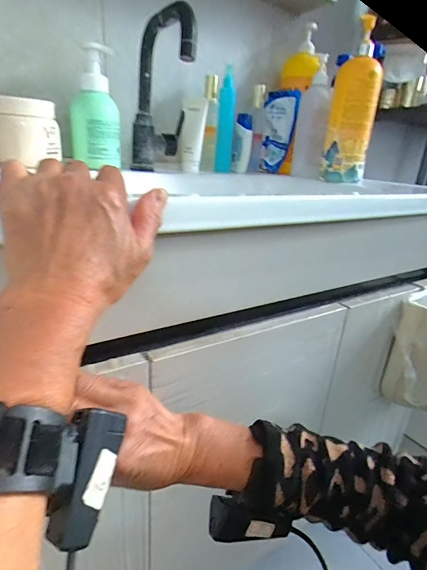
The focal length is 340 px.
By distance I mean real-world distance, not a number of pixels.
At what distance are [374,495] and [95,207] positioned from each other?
305mm

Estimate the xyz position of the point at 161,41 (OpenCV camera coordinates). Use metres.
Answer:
(-0.104, -0.485, 0.684)

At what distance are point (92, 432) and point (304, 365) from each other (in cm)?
36.8

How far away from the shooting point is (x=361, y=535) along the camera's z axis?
0.945 feet

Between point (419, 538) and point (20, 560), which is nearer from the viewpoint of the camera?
point (20, 560)

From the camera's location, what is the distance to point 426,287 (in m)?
0.616

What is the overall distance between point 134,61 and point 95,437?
0.701 meters

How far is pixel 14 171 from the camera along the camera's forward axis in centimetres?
22.2

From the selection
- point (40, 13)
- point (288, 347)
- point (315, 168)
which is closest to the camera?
point (288, 347)

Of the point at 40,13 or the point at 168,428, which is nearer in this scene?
the point at 168,428

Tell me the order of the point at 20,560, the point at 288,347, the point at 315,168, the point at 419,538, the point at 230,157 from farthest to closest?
the point at 230,157 > the point at 315,168 > the point at 288,347 > the point at 419,538 > the point at 20,560

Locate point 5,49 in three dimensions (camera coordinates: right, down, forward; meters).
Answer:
(-0.344, -0.389, 0.568)

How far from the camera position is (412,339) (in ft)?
1.855

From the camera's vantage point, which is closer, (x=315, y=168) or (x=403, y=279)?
(x=403, y=279)

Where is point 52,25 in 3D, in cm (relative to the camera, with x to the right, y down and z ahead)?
(-27.7, -44.8, 59.3)

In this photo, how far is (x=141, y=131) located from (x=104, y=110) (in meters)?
0.080

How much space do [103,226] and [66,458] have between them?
138 millimetres

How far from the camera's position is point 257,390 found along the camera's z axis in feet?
1.616

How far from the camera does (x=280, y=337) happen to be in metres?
0.460

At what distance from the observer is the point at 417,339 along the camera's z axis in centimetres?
56.3

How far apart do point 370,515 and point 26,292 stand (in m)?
0.306

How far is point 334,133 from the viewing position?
0.677 meters

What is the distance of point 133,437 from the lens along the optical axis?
243 mm
